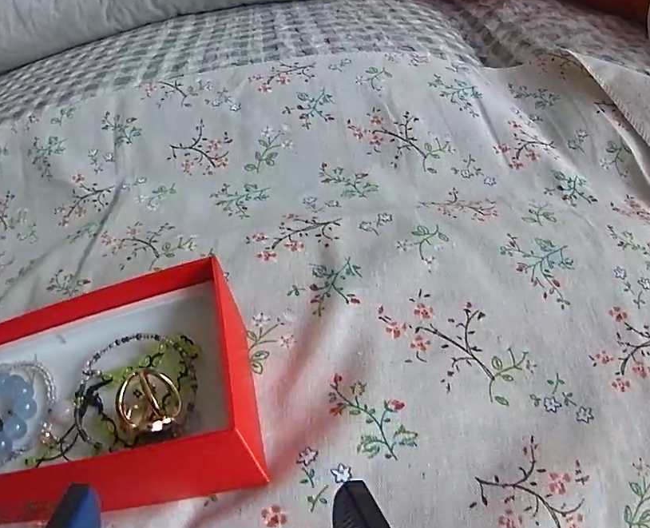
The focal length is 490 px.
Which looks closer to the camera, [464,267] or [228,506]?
[228,506]

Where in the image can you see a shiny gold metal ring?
(148, 407)

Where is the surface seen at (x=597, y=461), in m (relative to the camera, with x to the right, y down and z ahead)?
(0.132, 0.081, 0.192)

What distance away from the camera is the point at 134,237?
338 mm

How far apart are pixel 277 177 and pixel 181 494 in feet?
0.839

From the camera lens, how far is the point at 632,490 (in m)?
0.179

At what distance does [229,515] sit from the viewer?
0.641 feet

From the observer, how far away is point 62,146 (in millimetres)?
417

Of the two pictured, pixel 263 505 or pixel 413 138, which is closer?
pixel 263 505

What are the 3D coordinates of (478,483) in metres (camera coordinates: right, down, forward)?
(0.072, 0.092, 0.196)

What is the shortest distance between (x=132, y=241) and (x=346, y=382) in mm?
189

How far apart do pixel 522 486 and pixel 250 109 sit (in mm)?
350

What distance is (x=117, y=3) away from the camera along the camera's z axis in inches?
23.47

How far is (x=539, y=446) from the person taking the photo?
20.4 centimetres

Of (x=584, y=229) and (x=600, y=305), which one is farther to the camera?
(x=584, y=229)

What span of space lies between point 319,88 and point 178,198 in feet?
0.509

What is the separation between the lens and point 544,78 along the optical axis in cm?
41.6

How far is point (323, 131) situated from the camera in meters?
0.399
